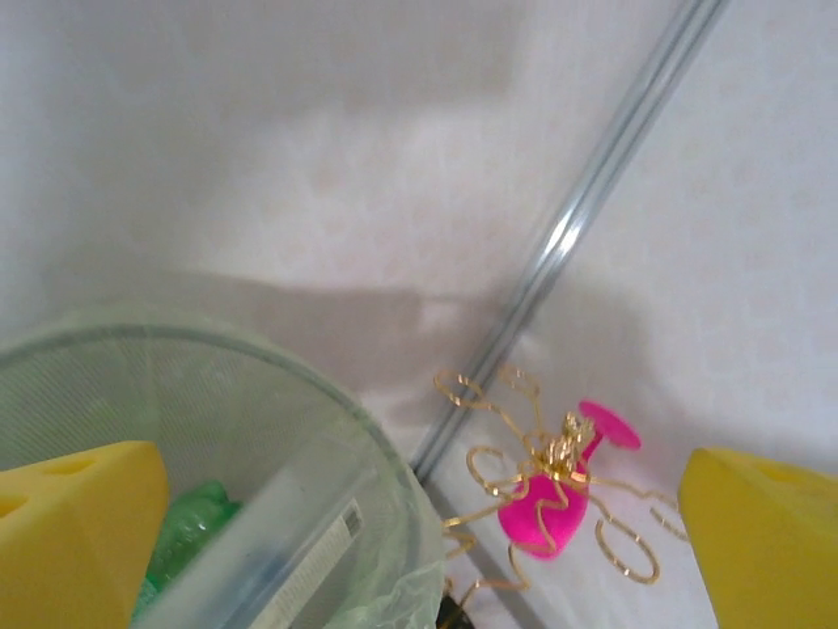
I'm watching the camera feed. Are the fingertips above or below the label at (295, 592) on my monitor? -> above
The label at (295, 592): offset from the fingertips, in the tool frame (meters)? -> left: 0.071 meters, down: 0.205 meters, forward: 0.101 meters
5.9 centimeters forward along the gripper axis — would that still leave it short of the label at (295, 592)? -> yes
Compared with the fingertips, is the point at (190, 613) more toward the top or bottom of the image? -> bottom
